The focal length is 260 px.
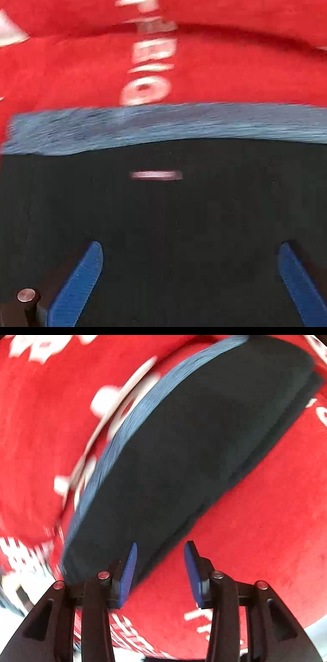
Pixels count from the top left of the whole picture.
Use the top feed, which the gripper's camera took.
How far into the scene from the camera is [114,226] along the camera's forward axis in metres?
0.166

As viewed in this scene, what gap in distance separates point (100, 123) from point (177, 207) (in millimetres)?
85

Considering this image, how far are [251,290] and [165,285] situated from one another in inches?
2.12

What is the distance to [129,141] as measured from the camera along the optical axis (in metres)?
0.184

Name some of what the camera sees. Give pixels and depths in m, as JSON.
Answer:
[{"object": "pants", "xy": [229, 243], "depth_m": 0.152}, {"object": "small label", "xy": [156, 175], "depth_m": 0.173}, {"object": "patterned blue-grey waistband", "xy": [229, 128], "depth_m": 0.178}]

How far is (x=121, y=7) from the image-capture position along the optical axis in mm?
233

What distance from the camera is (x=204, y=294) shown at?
0.143 meters

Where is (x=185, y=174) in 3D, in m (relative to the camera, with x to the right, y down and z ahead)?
(0.015, 0.007, 0.171)

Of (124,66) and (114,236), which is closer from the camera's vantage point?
(114,236)

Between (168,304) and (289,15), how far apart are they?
258 millimetres

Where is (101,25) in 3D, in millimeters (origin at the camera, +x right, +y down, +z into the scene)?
(-72, -155, 258)

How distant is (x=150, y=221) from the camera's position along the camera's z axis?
164mm

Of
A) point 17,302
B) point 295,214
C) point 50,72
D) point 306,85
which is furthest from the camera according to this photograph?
point 50,72

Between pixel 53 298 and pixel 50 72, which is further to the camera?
pixel 50 72

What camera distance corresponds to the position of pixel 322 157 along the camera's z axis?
16.3cm

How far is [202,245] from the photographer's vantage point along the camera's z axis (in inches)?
6.07

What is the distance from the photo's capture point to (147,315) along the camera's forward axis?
143mm

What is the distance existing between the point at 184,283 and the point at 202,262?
0.017m
